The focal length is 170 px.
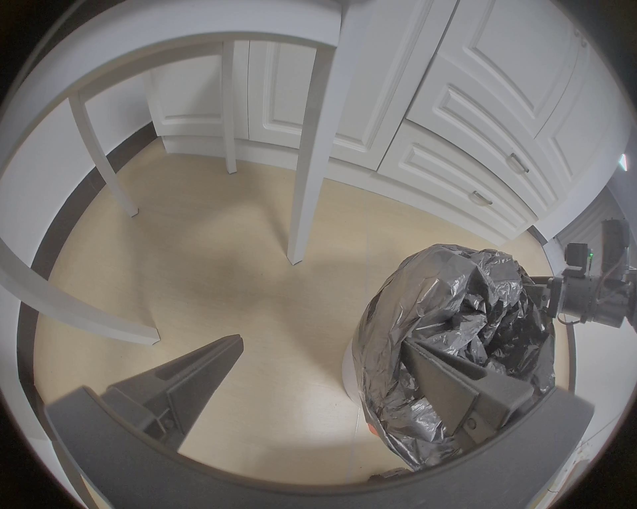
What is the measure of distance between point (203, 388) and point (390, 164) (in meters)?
0.58

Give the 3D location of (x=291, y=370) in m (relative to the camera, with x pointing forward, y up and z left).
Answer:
(0.264, -0.200, 0.047)

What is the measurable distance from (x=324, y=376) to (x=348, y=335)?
0.09 metres

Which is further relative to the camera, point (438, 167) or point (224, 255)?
point (438, 167)

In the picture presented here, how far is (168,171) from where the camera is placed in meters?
0.44

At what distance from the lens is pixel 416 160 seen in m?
0.42

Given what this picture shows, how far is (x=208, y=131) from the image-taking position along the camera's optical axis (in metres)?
0.41

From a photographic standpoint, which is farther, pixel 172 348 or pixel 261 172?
pixel 261 172

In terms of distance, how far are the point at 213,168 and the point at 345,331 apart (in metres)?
0.61

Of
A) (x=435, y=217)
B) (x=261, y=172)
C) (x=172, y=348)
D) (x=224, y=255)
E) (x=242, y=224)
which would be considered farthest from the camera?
(x=435, y=217)

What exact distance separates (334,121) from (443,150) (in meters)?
0.44

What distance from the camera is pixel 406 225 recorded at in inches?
20.17

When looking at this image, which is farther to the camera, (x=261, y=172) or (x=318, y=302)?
(x=261, y=172)

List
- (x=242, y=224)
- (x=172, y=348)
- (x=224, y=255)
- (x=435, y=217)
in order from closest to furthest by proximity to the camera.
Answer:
(x=172, y=348) → (x=224, y=255) → (x=242, y=224) → (x=435, y=217)

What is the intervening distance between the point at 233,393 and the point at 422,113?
2.309ft

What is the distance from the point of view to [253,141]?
1.450 feet

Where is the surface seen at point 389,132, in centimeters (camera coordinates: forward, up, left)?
(37.2, 32.3, -18.8)

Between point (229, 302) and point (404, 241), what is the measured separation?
475 mm

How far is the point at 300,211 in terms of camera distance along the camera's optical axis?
23.1cm

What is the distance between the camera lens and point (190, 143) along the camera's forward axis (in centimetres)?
45.6

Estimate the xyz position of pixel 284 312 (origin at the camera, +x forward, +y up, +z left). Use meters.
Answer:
(0.313, -0.108, 0.063)

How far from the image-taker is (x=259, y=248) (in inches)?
14.52

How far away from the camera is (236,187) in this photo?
450mm
